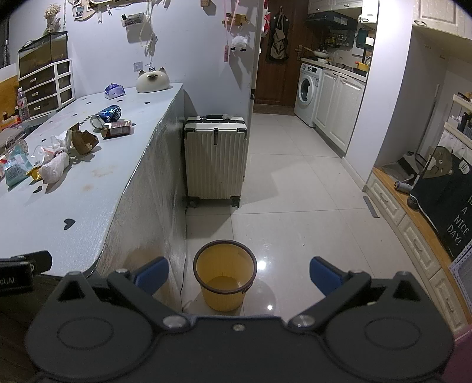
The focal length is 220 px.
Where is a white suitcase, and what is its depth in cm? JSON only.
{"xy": [215, 143], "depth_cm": 114.8}
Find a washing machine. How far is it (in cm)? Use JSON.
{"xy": [310, 75], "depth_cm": 242.8}
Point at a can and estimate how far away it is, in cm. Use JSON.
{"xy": [112, 113], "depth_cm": 55.8}
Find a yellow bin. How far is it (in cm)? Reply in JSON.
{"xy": [225, 266], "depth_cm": 100.8}
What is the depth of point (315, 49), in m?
2.614
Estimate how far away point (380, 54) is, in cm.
119.1
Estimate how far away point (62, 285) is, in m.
0.063
